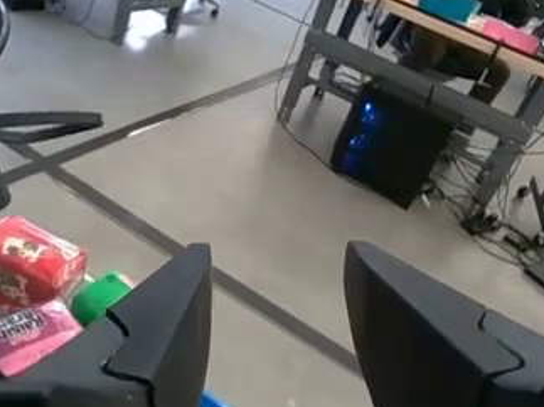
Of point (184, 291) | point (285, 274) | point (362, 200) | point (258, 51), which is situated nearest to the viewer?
point (184, 291)

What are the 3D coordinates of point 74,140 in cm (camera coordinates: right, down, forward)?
(-85.4, -27.3, 231.0)

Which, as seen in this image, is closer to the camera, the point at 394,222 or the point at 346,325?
the point at 346,325

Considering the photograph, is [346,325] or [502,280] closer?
[346,325]

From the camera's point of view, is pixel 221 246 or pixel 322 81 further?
pixel 322 81

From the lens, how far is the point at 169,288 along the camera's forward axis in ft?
0.27

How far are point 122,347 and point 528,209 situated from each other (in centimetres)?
347.1

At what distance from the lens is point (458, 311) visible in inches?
3.02

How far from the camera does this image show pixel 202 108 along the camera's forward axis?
298.1 centimetres

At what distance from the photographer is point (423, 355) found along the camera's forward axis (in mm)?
74

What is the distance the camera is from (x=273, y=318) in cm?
184.2

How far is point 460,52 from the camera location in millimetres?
2954

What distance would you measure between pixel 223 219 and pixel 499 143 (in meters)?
1.49

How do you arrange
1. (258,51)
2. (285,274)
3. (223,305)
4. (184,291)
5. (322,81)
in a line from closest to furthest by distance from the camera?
(184,291) → (223,305) → (285,274) → (322,81) → (258,51)

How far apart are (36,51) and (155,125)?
0.87 metres

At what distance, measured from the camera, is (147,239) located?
1948 mm

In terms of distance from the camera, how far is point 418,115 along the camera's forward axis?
2573mm

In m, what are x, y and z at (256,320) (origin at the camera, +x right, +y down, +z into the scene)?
(-0.053, 0.380, 1.807)

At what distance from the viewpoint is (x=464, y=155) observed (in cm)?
296.7

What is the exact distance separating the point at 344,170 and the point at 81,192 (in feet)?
4.46

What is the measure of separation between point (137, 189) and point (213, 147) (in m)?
0.59

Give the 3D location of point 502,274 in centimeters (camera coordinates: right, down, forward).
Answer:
(104.6, 32.3, 257.5)

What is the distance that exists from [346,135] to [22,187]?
5.132ft
